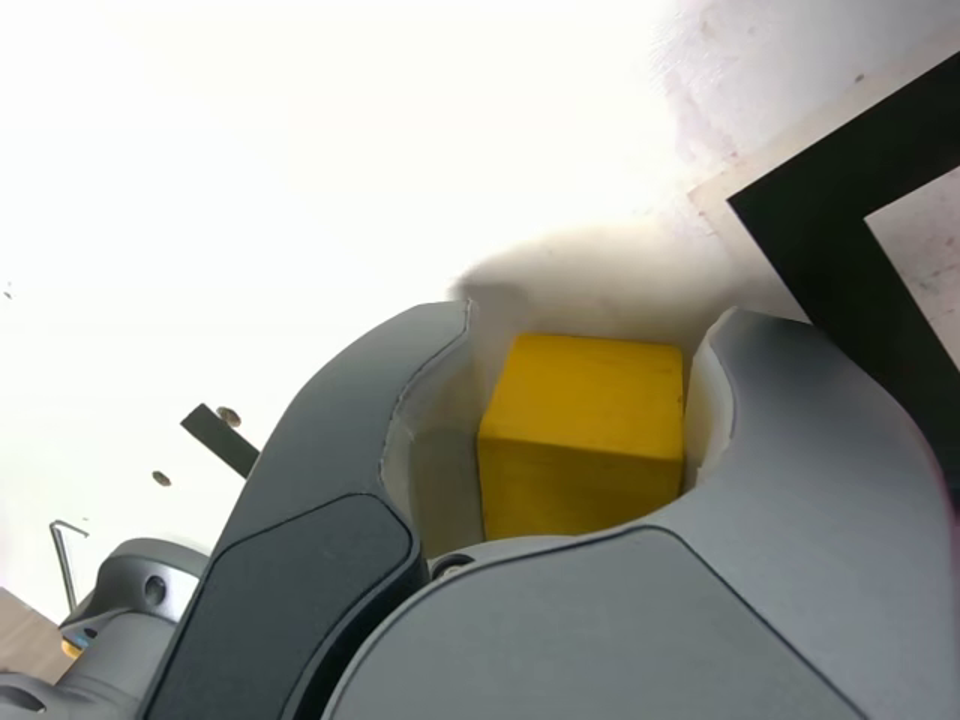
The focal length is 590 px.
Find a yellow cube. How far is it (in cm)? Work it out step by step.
Pixel: (581, 428)
Edges: (477, 437), (681, 437)
Size in pixels = 681 − 477 = 204 px
Real size ≈ 3.8 cm
Depth = focal length × real size ÷ size in pixels = 590 × 3.8 ÷ 204 = 11.0 cm
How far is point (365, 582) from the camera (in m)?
0.07
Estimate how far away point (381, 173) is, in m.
0.14
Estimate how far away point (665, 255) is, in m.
0.13
